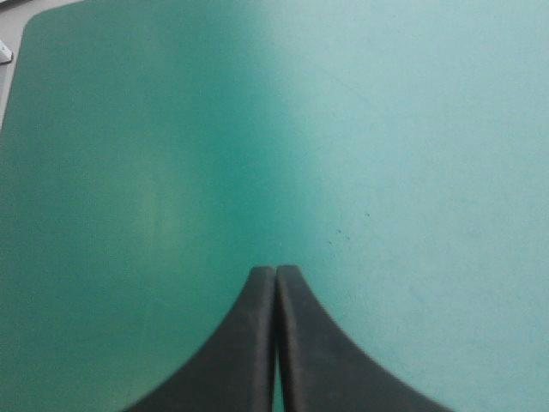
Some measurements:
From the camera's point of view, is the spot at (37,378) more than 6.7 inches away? Yes
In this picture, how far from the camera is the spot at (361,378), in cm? 6.6 centimetres
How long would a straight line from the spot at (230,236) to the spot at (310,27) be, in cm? 27.3 centimetres
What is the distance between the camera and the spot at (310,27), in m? 0.503 metres
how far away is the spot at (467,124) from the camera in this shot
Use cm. 40.1 centimetres
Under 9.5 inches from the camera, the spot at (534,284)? No
